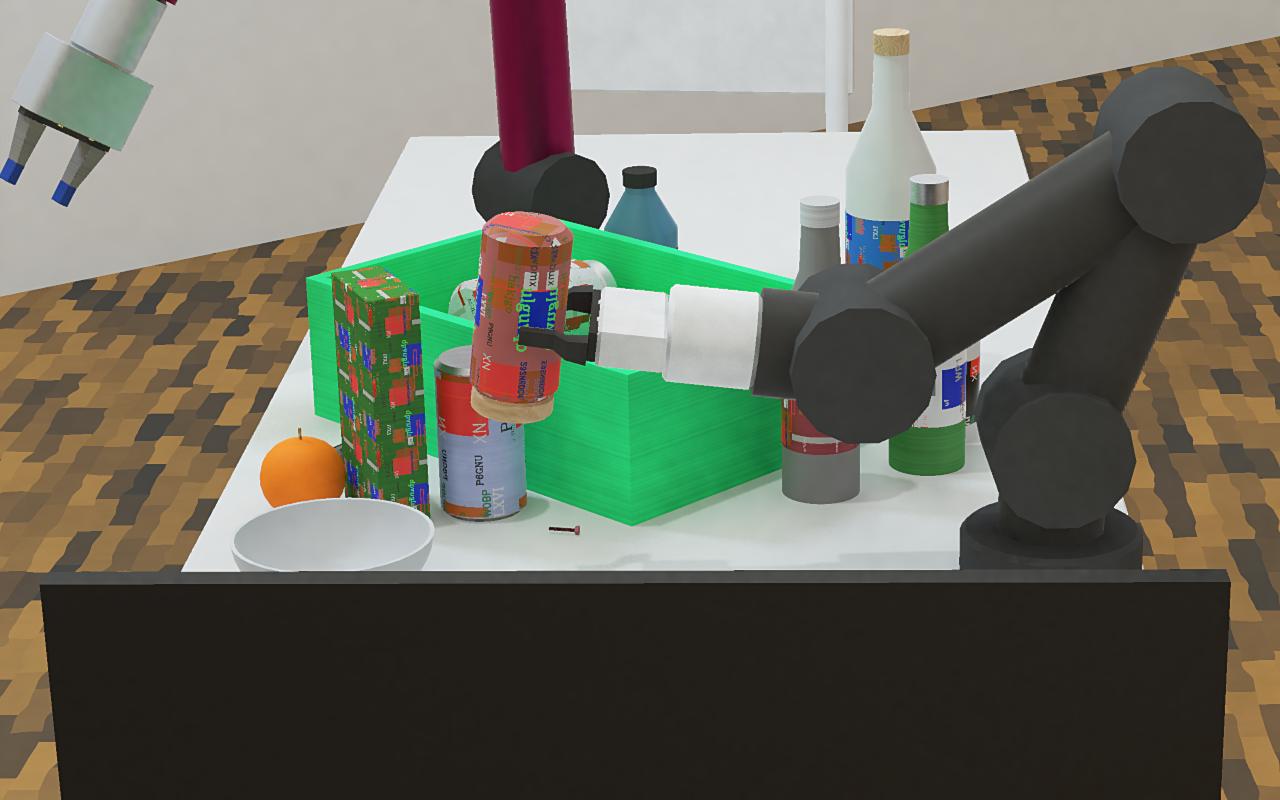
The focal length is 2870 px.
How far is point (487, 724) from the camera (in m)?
1.760
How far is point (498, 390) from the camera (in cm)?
197.2
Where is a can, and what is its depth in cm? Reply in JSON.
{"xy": [475, 449], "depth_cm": 214.5}
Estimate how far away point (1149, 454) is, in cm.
399.5
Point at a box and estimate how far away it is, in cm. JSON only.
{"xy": [380, 387], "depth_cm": 211.4}
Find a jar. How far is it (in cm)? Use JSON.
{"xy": [513, 302], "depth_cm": 194.7}
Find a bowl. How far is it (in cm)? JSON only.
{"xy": [334, 537], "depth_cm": 208.4}
